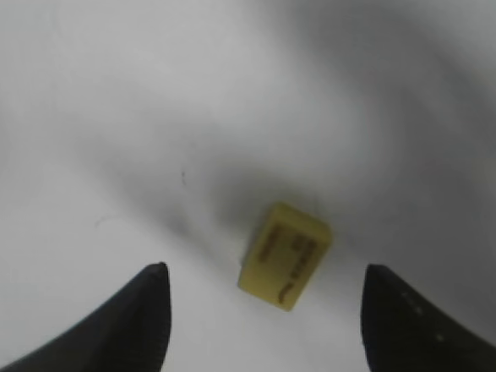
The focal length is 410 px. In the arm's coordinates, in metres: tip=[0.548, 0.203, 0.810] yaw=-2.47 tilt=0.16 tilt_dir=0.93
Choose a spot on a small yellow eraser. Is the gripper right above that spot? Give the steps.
Small yellow eraser: at (285, 256)
Spot straight below the gripper: (275, 255)
Error right in the image ~ 0.004 m
Error up in the image ~ 0.000 m
Image right, in the arm's axes = (cos(yaw), sin(yaw)) = (cos(-2.47), sin(-2.47)) = (-0.783, -0.622)
Image up, in the arm's axes = (-sin(yaw), cos(yaw)) = (0.622, -0.783)
Move = error right * image right + error up * image up = 0.004 * (-0.783, -0.622) + 0.000 * (0.622, -0.783) = (-0.003, -0.002) m
Goal = tip + move = (0.548, 0.203) + (-0.003, -0.002) = (0.545, 0.201) m
Distance to move = sqrt((-0.003)**2 + (-0.002)**2) = 0.004 m
Lined up (within 0.02 m)? 0.004 < 0.02, so yes
